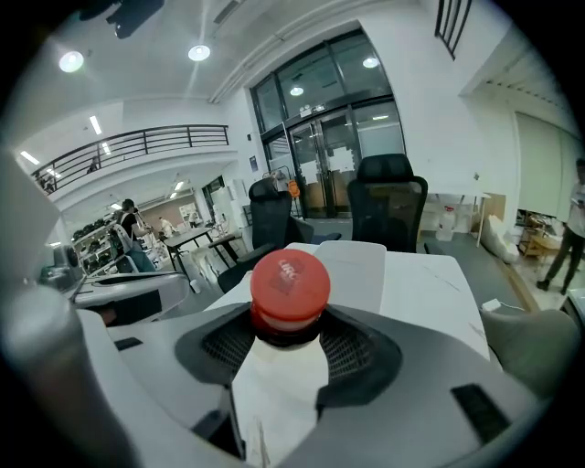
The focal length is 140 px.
Query: From this vantage point, how far off is the spot at (315, 111) in feet? Answer in JSON.
Result: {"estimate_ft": 8.1}
Query: From this vantage point, how far off is the spot at (298, 221) in feet? Answer in JSON.
Result: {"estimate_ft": 3.6}
Query: From this vantage point, how far off is the spot at (373, 159) in feet? Answer in JSON.
Result: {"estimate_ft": 2.4}
